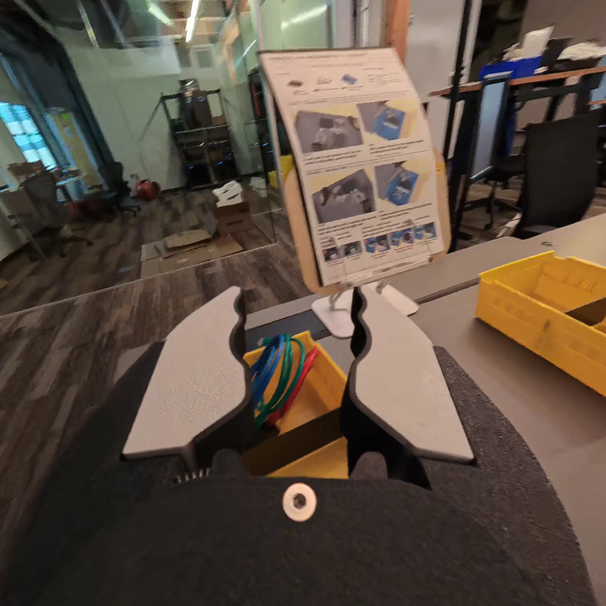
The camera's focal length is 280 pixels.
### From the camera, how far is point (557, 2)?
15.7 ft.

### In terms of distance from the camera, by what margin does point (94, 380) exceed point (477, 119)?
Something like 2.4 ft.

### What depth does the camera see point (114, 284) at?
9.0 ft.

